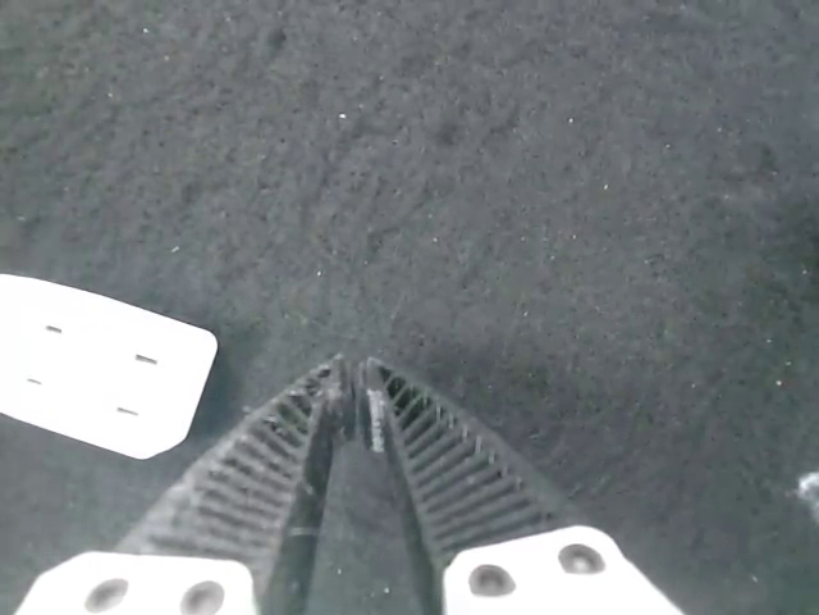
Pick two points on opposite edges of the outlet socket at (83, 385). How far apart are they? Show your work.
Real size ~ 3.2 cm
Edges: (67, 436), (112, 300)
Apparent size = sqrt((112 - 67)**2 + (436 - 300)**2) = 143 px
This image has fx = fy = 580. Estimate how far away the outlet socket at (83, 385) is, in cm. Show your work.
Depth = focal length * real size / apparent size = 580 * 3.2 / 143 = 13.0 cm
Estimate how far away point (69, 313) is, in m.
0.128
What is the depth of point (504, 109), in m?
0.150
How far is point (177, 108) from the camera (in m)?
0.148
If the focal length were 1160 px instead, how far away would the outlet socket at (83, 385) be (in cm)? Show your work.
Depth = focal length * real size / apparent size = 1160 * 3.2 / 143 = 26.0 cm
